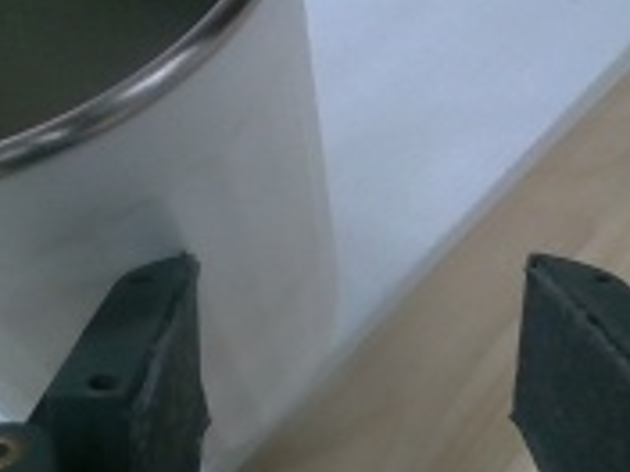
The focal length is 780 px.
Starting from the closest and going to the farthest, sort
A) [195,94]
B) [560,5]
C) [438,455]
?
[195,94], [438,455], [560,5]

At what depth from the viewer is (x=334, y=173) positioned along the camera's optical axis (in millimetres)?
209

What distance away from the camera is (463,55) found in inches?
8.88

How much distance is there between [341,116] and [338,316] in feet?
0.208

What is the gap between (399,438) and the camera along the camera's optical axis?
17.5 centimetres

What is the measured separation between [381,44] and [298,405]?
0.111 metres

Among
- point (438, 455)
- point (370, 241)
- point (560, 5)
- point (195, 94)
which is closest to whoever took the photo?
point (195, 94)

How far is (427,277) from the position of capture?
0.200 metres

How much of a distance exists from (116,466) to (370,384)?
0.119 m

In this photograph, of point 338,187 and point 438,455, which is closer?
point 438,455

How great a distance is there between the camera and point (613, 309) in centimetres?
8.6

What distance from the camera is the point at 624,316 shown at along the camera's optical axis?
85mm

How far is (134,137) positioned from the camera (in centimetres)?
9.1

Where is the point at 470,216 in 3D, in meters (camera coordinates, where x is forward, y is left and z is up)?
(0.197, -0.039, 0.005)

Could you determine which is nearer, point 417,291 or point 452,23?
point 417,291

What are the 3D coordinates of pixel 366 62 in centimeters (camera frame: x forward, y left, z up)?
(22.9, -1.5, 5.0)

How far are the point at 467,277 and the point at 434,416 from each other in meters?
0.039

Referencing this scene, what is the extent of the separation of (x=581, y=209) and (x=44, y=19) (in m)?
0.140

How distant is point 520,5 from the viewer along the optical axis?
0.770 feet

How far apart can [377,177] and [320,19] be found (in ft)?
0.211

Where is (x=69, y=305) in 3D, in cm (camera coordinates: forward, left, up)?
(9.1, 2.9, -0.8)

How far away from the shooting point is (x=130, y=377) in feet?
0.236
